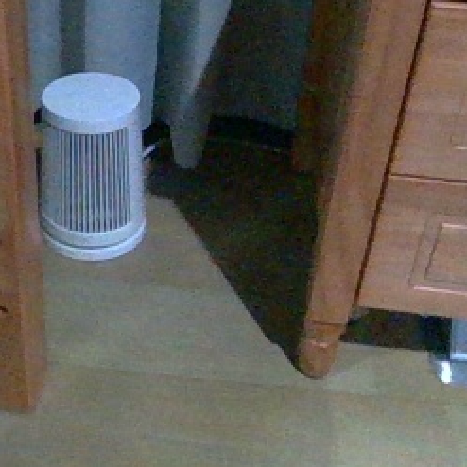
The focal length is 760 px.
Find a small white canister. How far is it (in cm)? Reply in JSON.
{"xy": [91, 163], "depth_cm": 83.2}
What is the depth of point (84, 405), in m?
0.722
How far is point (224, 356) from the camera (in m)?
0.775
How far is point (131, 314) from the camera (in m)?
0.823
